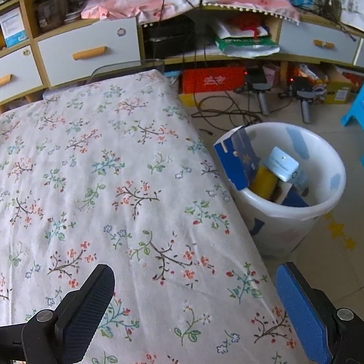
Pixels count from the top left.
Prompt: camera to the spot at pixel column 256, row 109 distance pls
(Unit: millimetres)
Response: It's about 855 millimetres away.

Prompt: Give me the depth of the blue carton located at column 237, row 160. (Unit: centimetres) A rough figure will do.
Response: Its depth is about 30 centimetres.

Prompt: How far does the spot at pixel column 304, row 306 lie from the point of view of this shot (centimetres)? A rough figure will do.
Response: That's 7 centimetres.

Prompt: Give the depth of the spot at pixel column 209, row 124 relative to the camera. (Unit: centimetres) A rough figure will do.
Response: About 79 centimetres from the camera.

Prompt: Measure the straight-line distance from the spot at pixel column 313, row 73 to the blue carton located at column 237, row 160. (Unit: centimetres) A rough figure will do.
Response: ~95 centimetres

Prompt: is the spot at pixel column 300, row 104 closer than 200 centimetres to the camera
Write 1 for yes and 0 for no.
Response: 1

